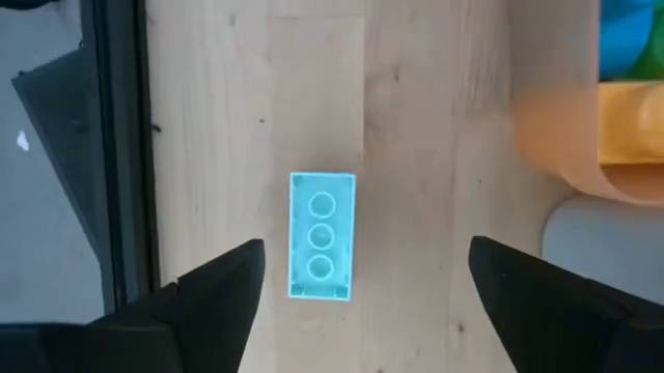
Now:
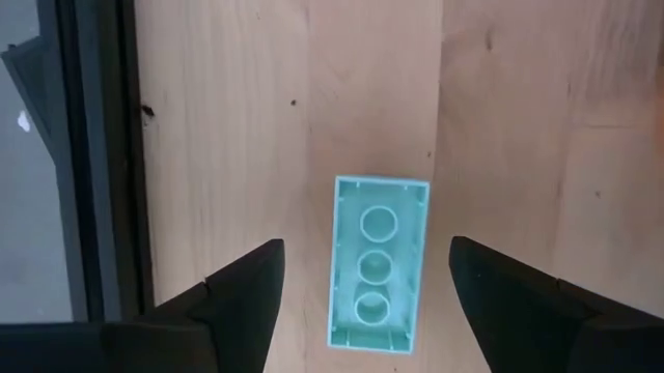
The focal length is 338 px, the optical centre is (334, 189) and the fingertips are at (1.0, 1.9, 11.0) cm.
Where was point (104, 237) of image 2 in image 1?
[126, 221]
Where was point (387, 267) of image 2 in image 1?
[329, 236]
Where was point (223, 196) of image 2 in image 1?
[212, 188]
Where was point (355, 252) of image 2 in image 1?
[306, 225]
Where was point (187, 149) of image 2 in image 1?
[185, 156]
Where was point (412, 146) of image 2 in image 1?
[346, 149]
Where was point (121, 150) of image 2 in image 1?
[138, 158]
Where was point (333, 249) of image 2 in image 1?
[290, 222]
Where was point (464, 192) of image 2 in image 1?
[385, 181]
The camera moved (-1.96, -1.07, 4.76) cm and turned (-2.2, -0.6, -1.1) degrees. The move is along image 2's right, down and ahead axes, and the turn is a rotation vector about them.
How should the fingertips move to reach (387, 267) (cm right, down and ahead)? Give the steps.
In image 1: (329, 236)
Lens distortion: small
With the camera's turn undone = (329, 236) rotated by (2.2, 0.6, 1.1) degrees = (332, 223)
Parallax in x = 332 - 387 = -55 px
Pixels from centre = 332 - 334 = -2 px
Depth = (focal length * move right - pixels from centre * move ahead) / parallax = (338 * (-1.96) - (-2) * 4.76) / (-55) = (-662.48 - (-9.52)) / (-55) = -652.96 / (-55) = 11.9 cm
Right of the camera = (x - centre x) * depth / focal length = (387 - 334) * 11.9 / 338 = 1.9 cm
Down from the camera = (y - centre y) * depth / focal length = (267 - 189) * 11.9 / 338 = 2.7 cm
From the fingertips = (right, down, depth) - fingertips = (1.9, 2.7, 11.9) - (1.0, 1.9, 11.0) = (0.9, 0.8, 0.9) cm
If I closed now, would that point be between the fingertips? maybe
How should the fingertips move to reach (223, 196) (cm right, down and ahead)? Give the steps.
In image 1: (212, 188)
Lens distortion: small
With the camera's turn undone = (212, 188) rotated by (2.2, 0.6, 1.1) degrees = (216, 173)
Parallax in y = 173 - 196 = -23 px
Pixels from centre = 173 - 189 = -16 px
Depth = (focal length * move down - pixels from centre * move ahead) / parallax = (338 * (-1.07) - (-16) * 4.76) / (-23) = (-361.66 - (-76.16)) / (-23) = -285.5 / (-23) = 12.4 cm
Right of the camera = (x - centre x) * depth / focal length = (223 - 334) * 12.4 / 338 = -4.1 cm
Down from the camera = (y - centre y) * depth / focal length = (196 - 189) * 12.4 / 338 = 0.3 cm
From the fingertips = (right, down, depth) - fingertips = (-4.1, 0.3, 12.4) - (1.0, 1.9, 11.0) = (-5.1, -1.6, 1.4) cm
If I closed now, would that point be between the fingertips? no
